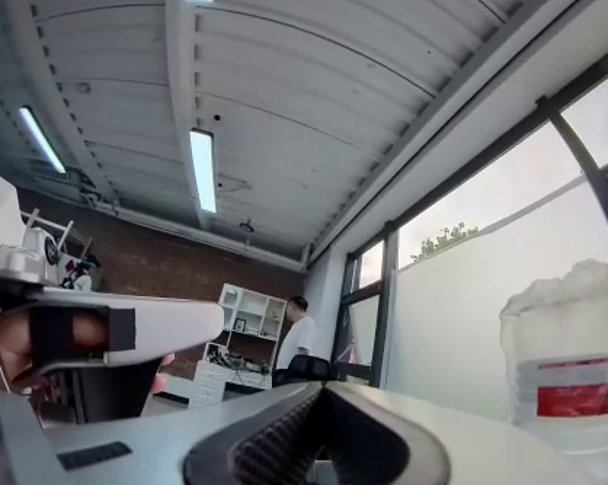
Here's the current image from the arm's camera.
point x=210, y=176 → point x=269, y=273 length (feet): 6
depth at point x=211, y=193 (feet): 8
viewer distance to point x=210, y=176 (feet): 7
more distant: point x=300, y=215 or point x=389, y=173: point x=300, y=215
proximity winner point x=252, y=257 vs point x=440, y=378: point x=440, y=378
camera depth of point x=269, y=273 (feet): 12
